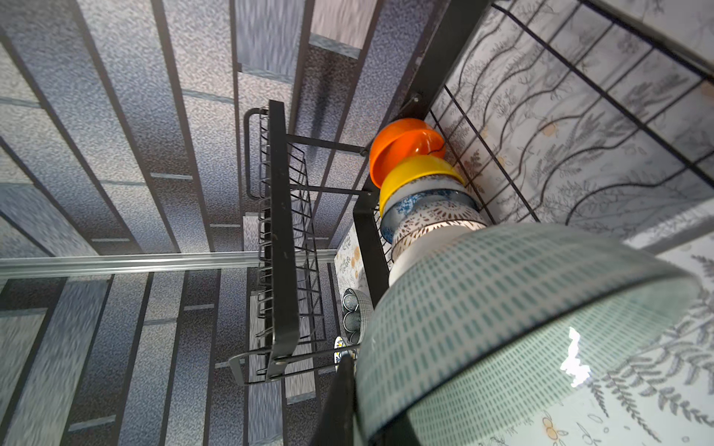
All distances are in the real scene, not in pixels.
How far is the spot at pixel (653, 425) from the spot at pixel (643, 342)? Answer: Approximately 6.9 inches.
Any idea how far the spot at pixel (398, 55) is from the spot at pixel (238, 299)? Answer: Close to 28.7 inches.
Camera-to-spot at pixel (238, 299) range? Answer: That's 29.8 inches.
